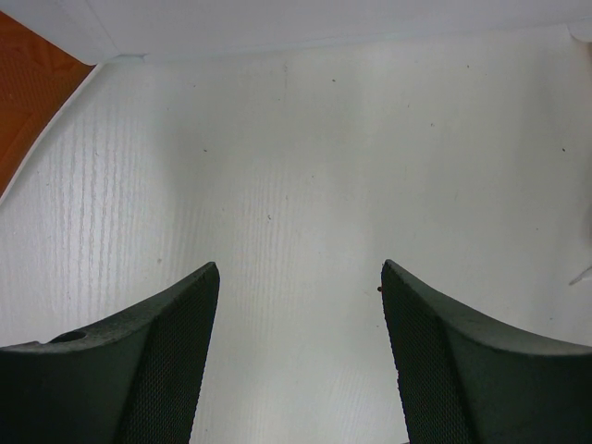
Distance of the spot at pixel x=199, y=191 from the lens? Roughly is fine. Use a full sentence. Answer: The spot at pixel x=199, y=191 sits 253 millimeters from the camera.
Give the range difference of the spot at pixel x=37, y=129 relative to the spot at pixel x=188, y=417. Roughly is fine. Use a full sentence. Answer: In this image, the spot at pixel x=37, y=129 is behind the spot at pixel x=188, y=417 by roughly 81 millimeters.
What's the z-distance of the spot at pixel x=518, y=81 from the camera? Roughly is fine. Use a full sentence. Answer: The photo places the spot at pixel x=518, y=81 at a depth of 325 millimeters.
